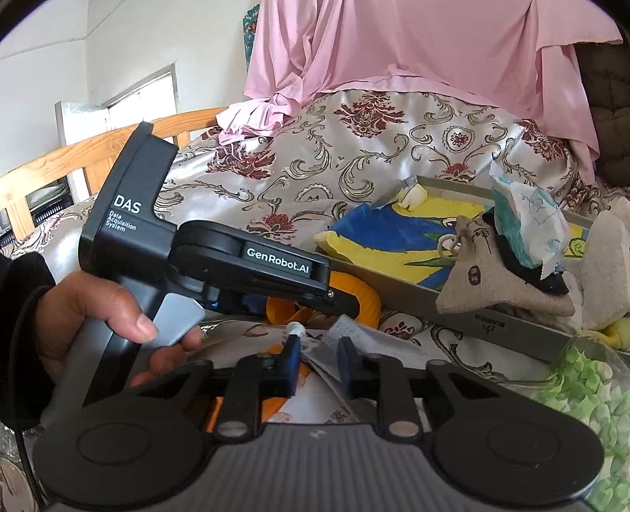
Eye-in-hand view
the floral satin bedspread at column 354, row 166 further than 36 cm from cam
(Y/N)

Y

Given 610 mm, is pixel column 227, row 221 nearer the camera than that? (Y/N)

Y

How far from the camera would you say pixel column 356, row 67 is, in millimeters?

750

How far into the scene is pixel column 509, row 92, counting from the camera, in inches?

23.4

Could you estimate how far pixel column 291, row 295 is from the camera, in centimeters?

15.9

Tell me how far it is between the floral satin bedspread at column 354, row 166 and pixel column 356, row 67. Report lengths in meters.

0.561

